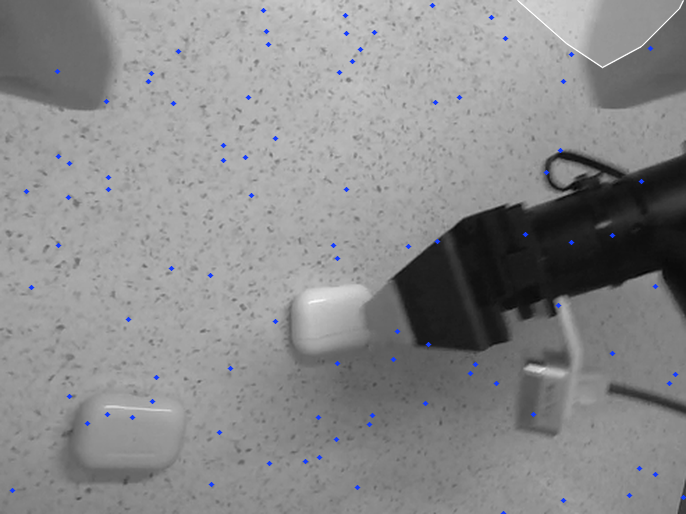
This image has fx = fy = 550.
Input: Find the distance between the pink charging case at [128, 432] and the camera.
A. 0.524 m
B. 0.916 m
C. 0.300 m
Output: C
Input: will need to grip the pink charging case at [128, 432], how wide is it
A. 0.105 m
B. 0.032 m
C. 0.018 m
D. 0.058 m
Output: D
